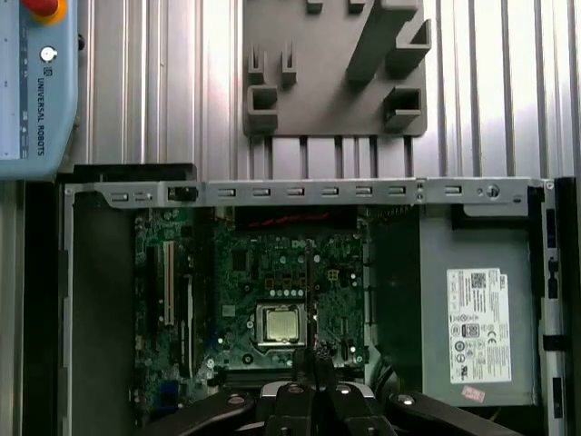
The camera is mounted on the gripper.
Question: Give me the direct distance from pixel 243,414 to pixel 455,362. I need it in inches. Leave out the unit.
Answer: 7.7

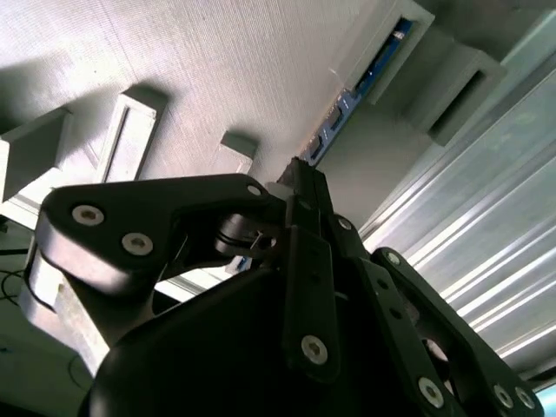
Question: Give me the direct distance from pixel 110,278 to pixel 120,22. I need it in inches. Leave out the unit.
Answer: 4.7

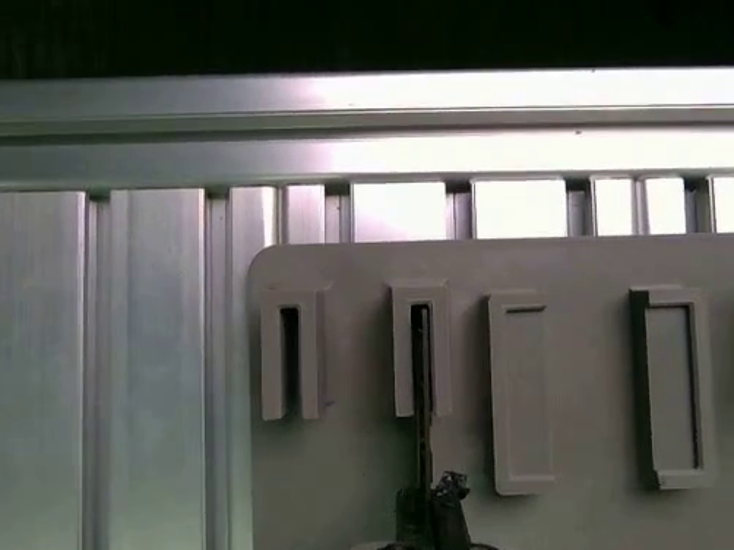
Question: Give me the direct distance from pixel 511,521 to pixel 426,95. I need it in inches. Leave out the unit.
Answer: 5.4

